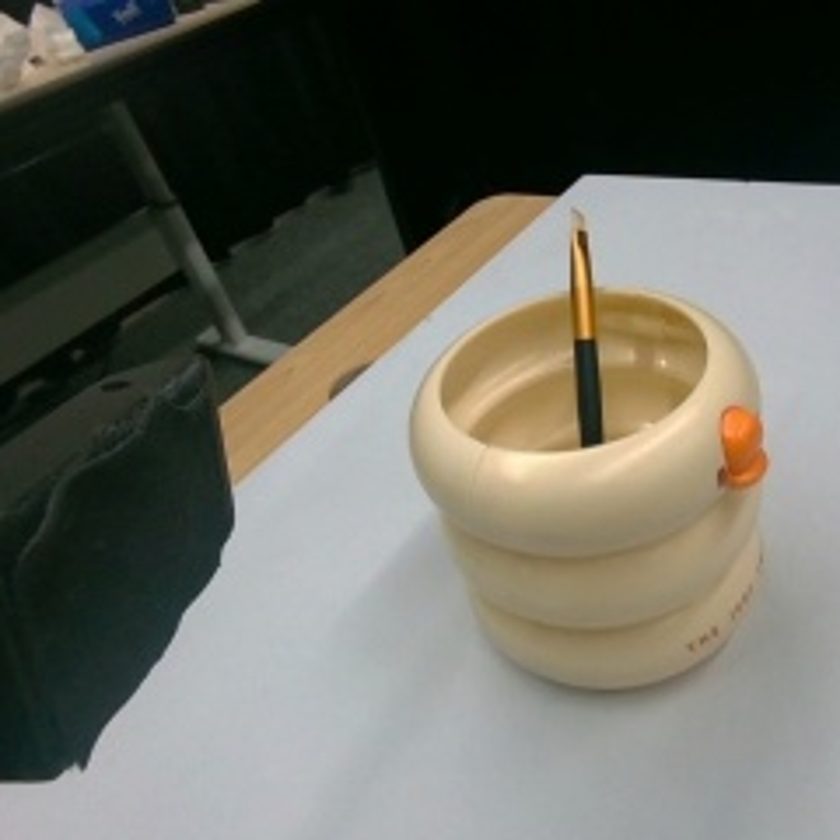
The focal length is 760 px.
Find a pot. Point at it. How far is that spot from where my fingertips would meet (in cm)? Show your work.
Where the fingertips would meet: at (569, 387), depth: about 10.8 cm
Pot: at (600, 526), depth: about 19.3 cm
Ahead = object depth - fingertip depth = 19.3 - 10.8 = 8.5 cm
Right of the fingertips: about 1.2 cm
Down from the fingertips: about 3.2 cm
Distance = sqrt(ahead^2 + right^2 + down^2) = sqrt(8.5^2 + 1.2^2 + 3.2^2) = 9.2 cm
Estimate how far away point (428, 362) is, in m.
0.43
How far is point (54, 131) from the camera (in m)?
1.50
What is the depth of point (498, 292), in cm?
47.4
